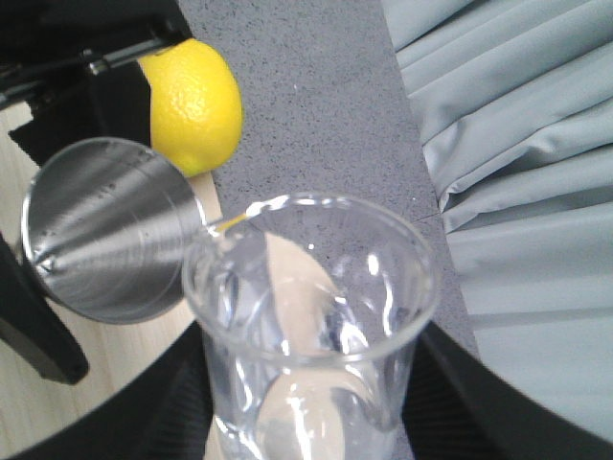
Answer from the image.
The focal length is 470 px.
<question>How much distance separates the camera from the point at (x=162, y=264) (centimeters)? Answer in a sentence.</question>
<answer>The camera sees the point at (x=162, y=264) at a depth of 12.6 centimeters.</answer>
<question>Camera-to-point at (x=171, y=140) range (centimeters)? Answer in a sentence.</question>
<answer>Along the camera's viewing axis, the point at (x=171, y=140) is 24.7 centimeters out.</answer>
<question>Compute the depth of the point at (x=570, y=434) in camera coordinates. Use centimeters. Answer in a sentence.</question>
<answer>From the lens, the point at (x=570, y=434) is about 6.5 centimeters away.</answer>
